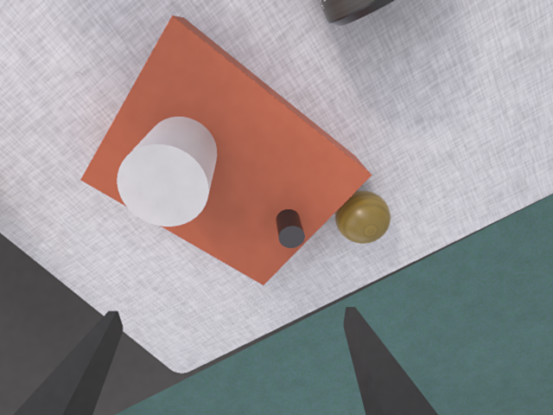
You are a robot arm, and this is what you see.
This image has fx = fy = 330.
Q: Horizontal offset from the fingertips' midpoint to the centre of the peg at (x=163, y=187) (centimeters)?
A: 4.2
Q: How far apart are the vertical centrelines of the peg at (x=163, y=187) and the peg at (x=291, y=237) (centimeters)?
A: 9.0
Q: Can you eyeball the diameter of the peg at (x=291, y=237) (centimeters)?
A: 1.8
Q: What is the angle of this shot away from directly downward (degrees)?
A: 29
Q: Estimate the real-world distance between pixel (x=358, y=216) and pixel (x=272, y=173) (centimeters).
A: 7.5
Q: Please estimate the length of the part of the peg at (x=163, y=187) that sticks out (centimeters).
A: 5.7
